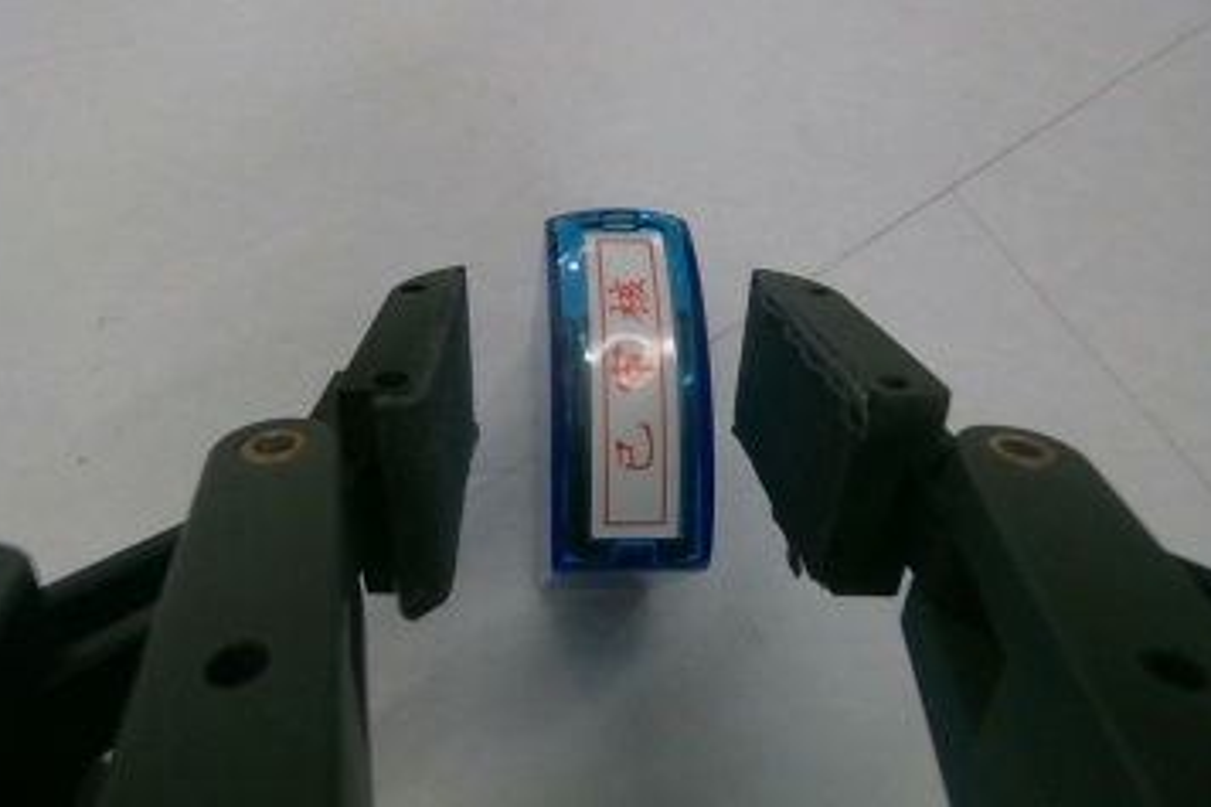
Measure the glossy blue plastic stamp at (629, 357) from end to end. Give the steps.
Real size ≈ 4.5 cm
Opposite edges: (629, 212), (629, 573)
Size in the image = 573 - 212 = 361 px
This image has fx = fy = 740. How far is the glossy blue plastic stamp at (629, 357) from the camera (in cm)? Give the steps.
Distance from the camera = focal length × real size / size in the image = 740 × 4.5 / 361 = 9.2 cm
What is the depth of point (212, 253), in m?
0.149
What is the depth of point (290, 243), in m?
0.151
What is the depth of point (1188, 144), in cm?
16.5
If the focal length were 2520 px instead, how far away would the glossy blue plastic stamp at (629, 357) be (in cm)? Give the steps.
Distance from the camera = focal length × real size / size in the image = 2520 × 4.5 / 361 = 31.4 cm
